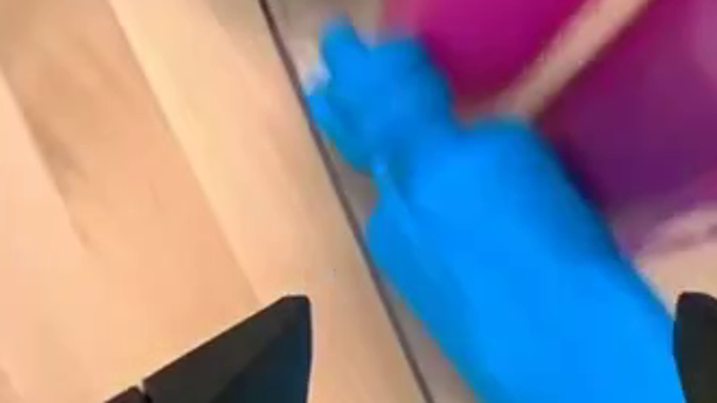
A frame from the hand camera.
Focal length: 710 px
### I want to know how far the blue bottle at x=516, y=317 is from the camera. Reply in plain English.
8.8 inches.

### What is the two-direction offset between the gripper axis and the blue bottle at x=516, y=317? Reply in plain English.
Shift 0.6 inches right and 2.2 inches down.

